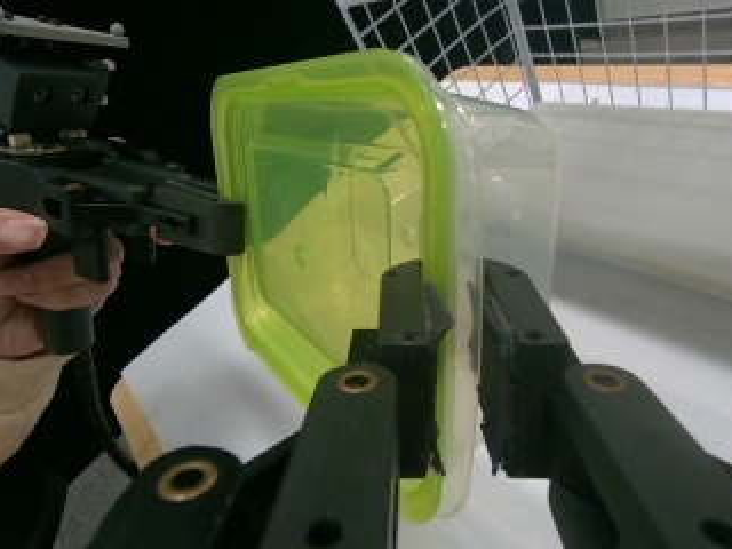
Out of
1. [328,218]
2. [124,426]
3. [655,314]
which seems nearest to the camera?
[328,218]

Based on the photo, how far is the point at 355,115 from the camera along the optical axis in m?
0.167

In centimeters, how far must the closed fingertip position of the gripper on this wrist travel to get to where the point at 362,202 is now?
7.2

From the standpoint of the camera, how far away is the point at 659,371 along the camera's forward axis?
0.254m

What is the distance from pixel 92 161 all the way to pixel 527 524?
28.1 centimetres

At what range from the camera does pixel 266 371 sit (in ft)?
1.365

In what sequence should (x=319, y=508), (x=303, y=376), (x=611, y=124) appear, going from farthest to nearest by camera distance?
(x=611, y=124) > (x=303, y=376) > (x=319, y=508)

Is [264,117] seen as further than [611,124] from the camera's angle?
No

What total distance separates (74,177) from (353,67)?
0.167 meters

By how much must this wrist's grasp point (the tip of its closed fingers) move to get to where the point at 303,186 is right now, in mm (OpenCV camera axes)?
(-43, -41, 88)

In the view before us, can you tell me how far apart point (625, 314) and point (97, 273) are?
0.949 feet

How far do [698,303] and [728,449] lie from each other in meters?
0.087

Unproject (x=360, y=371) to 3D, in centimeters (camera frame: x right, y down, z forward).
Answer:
(-0.1, 1.4, 7.1)

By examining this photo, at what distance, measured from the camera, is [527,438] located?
74mm

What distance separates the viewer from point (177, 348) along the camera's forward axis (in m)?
0.500

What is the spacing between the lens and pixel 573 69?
476 mm

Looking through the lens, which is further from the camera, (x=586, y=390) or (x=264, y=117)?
(x=264, y=117)

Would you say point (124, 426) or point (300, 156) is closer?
point (300, 156)

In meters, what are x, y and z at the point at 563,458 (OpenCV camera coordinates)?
(0.028, 0.026, 0.068)

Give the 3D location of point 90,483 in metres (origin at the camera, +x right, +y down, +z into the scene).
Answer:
(-0.717, 0.550, 1.363)

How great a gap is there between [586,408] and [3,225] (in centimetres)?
25.3

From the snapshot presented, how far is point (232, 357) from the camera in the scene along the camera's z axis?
0.449 meters

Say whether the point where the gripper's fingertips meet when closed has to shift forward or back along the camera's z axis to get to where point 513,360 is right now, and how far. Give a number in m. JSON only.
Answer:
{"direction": "back", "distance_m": 0.039}

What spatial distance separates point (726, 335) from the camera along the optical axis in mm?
249

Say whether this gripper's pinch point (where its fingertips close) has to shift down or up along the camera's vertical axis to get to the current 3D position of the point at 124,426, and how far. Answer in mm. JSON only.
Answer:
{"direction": "down", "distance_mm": 134}

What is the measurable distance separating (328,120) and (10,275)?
0.622 ft

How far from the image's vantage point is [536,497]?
244 mm
